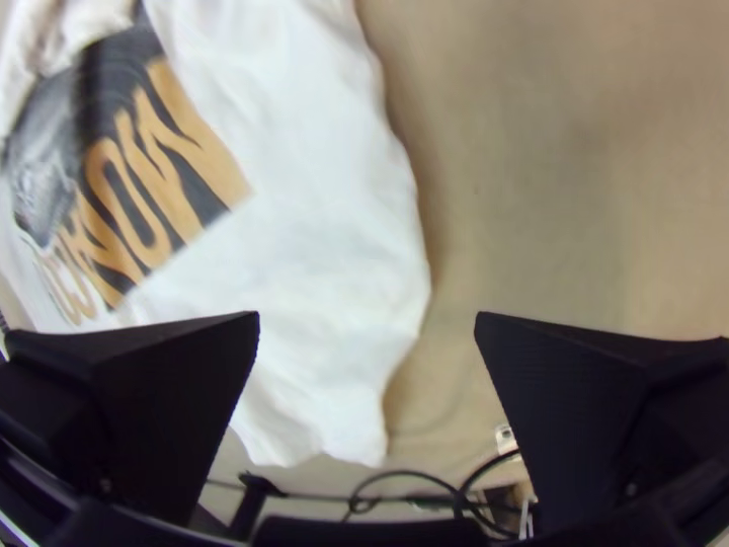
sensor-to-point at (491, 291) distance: 19 cm.
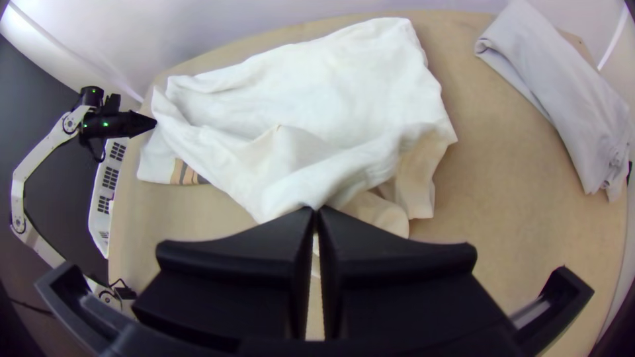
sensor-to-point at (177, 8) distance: 43 cm.
